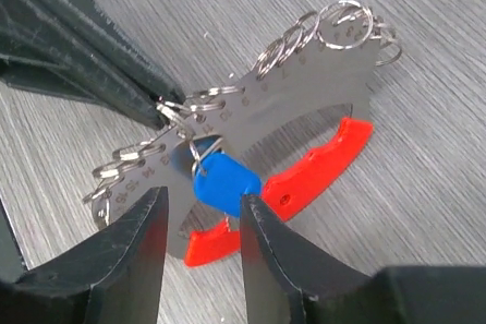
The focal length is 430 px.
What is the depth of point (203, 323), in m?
0.224
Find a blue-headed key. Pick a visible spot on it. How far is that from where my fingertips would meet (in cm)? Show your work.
Where the fingertips would meet: pixel (200, 204), depth ≈ 14.9 cm
Blue-headed key: pixel (222, 180), depth ≈ 17.4 cm
Forward = object depth - fingertip depth = 17.4 - 14.9 = 2.5 cm
Right of the fingertips ≈ 0.9 cm
Down from the fingertips ≈ -0.6 cm
Total distance = √(forward² + right² + down²) = √(2.5² + 0.9² + (-0.6)²) = 2.7 cm
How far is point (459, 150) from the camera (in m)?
0.212
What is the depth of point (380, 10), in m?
0.243
